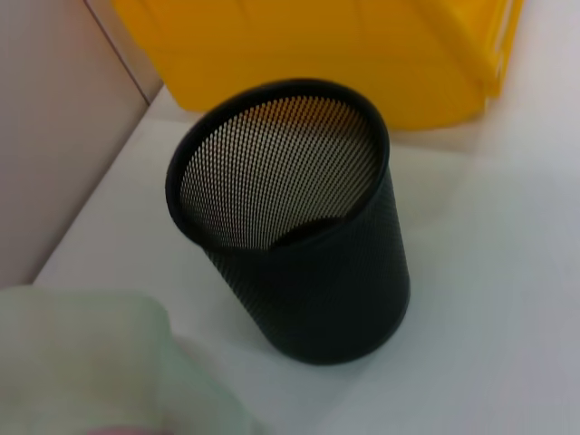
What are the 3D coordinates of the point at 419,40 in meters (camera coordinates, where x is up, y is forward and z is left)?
(0.083, 0.257, -0.063)

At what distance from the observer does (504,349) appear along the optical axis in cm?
24.1

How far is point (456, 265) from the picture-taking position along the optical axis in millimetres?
270

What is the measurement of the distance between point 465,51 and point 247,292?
0.148 m

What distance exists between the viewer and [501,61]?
0.889 ft

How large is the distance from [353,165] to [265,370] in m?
0.107

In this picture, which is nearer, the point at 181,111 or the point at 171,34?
the point at 171,34

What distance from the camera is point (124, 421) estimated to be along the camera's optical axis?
0.259m

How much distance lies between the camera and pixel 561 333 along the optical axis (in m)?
0.238

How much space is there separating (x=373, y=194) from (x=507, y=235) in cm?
12.4

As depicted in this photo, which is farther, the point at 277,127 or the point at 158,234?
the point at 158,234

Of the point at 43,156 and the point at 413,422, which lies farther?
the point at 43,156

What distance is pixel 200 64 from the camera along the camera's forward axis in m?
0.330

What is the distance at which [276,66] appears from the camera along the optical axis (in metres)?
0.308

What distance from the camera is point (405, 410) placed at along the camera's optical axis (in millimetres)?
238

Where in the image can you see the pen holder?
(299, 236)

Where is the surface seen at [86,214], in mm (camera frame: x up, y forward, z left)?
(4, 358, 127)

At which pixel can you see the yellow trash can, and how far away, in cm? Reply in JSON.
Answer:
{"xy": [317, 46], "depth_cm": 28.4}

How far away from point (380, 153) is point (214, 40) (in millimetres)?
156
